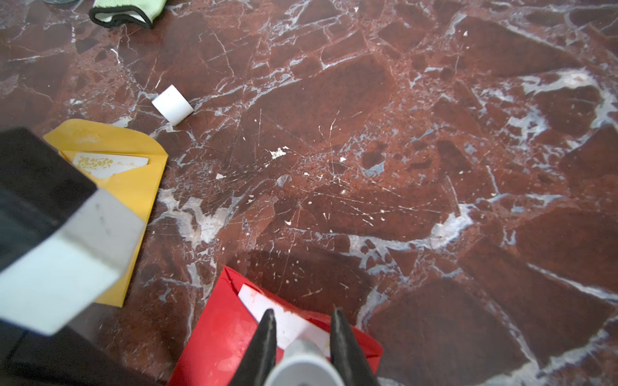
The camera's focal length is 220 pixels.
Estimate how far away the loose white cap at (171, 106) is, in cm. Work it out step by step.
True span ≈ 2.2 cm
Endpoints: (162, 115), (183, 96)
Span in the image = √((183 − 162)² + (115 − 96)²) = 28 px
Distance = focal length × true span ÷ span in the image = 220 × 2.2 ÷ 28 = 17.3 cm
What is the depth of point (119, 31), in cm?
24.9
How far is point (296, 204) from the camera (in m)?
0.163
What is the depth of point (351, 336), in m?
0.075
